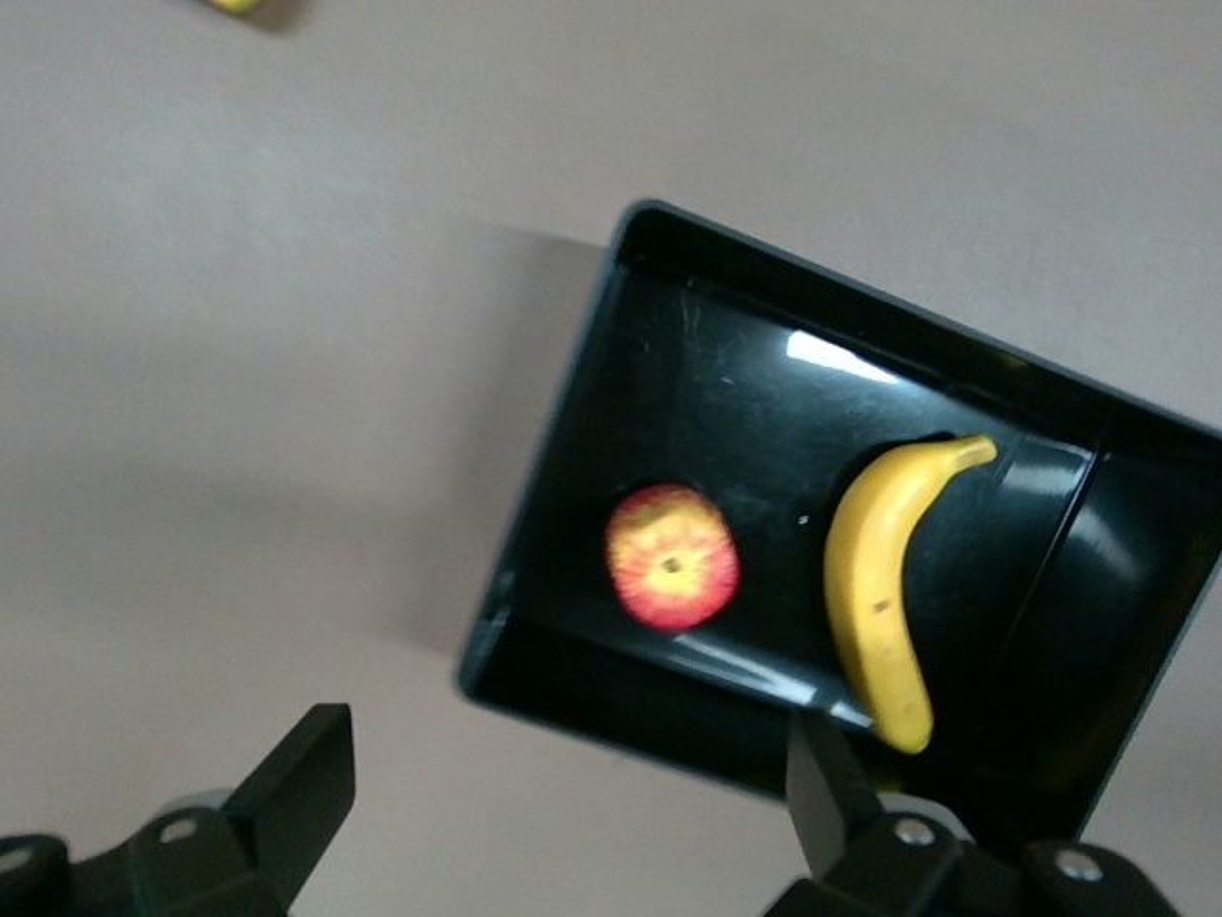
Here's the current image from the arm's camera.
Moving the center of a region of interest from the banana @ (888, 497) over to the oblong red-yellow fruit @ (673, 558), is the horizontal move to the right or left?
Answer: left
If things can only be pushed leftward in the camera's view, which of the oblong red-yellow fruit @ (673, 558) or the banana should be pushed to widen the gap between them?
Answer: the oblong red-yellow fruit
